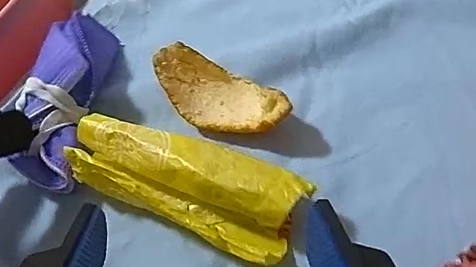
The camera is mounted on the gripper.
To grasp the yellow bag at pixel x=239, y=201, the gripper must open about 3 centimeters.
